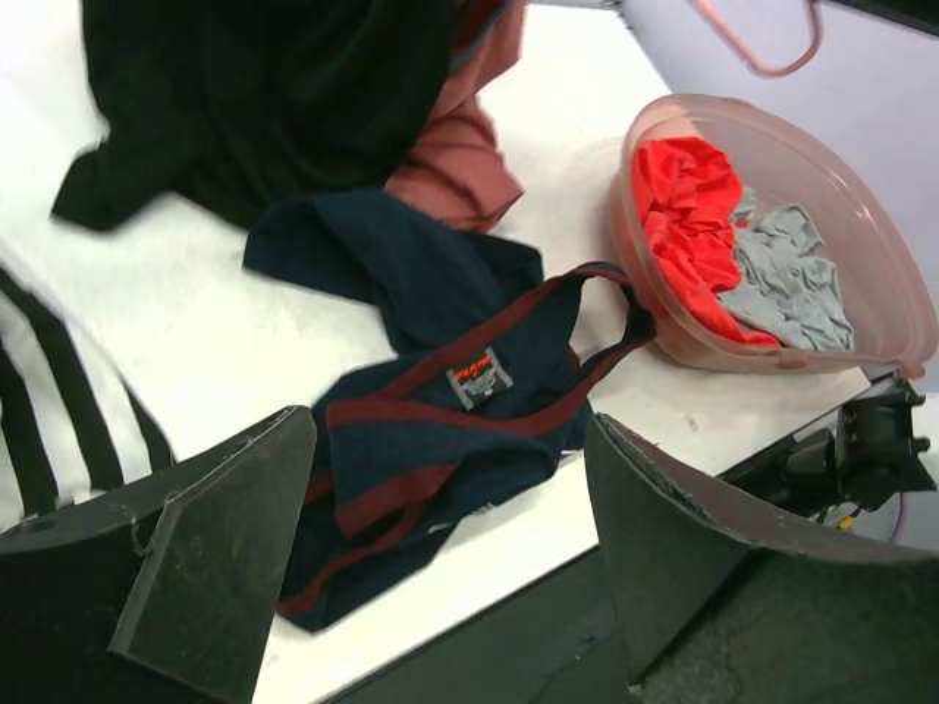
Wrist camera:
Pick the dusty-pink garment at pixel (455, 176) as your reference: is the striped garment at pixel (79, 439) to the left or to the right in the frame?
=> left
To get the striped garment at pixel (79, 439) onto the dusty-pink garment at pixel (455, 176), is the required image direction down or up?
=> up
Would the fingertips stop short of being level with the dusty-pink garment at pixel (455, 176) if the gripper moved 31 cm the way it points?
=> Yes
